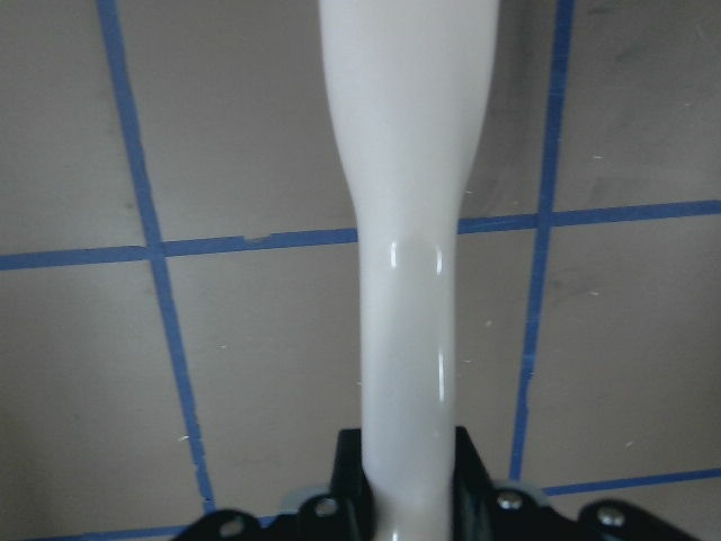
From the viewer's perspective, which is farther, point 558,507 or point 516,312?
point 558,507

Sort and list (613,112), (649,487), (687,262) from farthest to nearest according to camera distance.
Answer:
1. (649,487)
2. (687,262)
3. (613,112)

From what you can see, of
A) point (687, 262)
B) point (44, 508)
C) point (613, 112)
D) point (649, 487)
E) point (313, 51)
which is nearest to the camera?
point (313, 51)

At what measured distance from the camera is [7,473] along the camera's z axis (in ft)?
1.258

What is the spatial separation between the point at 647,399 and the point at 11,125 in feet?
1.521

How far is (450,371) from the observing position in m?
0.131

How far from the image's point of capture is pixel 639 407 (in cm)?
40.5

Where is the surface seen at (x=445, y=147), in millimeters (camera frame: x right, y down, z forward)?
(20, -30, 127)

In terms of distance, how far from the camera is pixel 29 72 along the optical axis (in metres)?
0.274

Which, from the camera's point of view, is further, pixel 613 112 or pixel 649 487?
pixel 649 487

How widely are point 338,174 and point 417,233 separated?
19.1 cm

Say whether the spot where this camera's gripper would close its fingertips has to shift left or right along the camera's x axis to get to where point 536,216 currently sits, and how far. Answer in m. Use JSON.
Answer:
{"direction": "right", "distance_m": 0.099}

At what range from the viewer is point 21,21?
0.866 ft

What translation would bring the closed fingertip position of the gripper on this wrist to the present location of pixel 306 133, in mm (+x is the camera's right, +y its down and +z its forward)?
(-44, -137, 138)

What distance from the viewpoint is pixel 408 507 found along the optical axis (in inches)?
5.04

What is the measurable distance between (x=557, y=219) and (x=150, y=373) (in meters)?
0.289

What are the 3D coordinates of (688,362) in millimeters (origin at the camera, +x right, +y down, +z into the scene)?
(245, 67, 390)

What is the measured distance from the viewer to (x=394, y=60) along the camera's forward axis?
0.121m

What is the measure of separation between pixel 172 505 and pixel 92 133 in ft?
0.937

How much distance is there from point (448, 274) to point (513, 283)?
0.763ft

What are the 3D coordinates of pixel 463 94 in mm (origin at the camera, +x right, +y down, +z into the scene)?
(25, -43, 127)

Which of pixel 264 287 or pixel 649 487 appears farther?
pixel 649 487

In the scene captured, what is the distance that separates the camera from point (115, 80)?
0.279 meters

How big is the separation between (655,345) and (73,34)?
1.374ft

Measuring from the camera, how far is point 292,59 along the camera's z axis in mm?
282

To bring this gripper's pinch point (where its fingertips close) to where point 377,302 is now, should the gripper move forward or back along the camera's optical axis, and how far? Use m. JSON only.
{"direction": "back", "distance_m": 0.030}

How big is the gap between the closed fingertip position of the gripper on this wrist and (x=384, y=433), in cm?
3.7
